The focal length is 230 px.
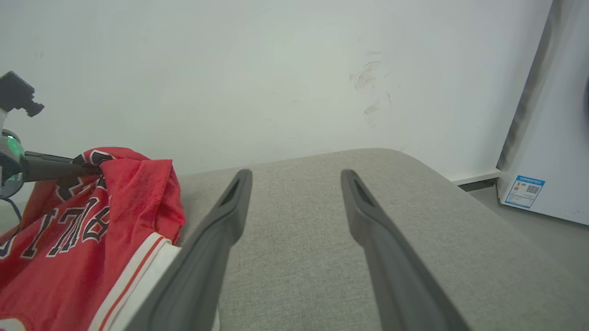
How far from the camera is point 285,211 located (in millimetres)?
293

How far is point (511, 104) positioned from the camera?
680mm

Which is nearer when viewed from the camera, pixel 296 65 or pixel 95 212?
pixel 95 212

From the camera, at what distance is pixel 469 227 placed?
0.838 ft

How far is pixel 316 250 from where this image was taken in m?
0.236

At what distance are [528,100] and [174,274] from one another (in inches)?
39.45

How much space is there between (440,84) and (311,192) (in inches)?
21.49

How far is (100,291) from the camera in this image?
0.623ft

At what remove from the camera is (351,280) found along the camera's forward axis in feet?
0.675

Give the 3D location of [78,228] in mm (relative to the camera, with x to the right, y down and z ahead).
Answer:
(-229, 69, 230)

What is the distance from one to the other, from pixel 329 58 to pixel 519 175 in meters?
0.744

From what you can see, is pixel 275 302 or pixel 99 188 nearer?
pixel 275 302

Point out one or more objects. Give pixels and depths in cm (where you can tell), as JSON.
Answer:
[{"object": "white wall", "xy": [275, 69], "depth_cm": 53.3}, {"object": "garment", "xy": [92, 229], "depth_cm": 22.6}, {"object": "white appliance", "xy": [552, 161]}]

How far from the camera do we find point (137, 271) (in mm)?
202

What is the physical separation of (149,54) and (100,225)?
408 millimetres

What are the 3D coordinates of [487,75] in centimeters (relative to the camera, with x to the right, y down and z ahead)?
(56.1, -25.6, 62.2)

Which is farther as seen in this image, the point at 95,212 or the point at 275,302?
the point at 95,212

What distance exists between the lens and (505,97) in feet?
2.178
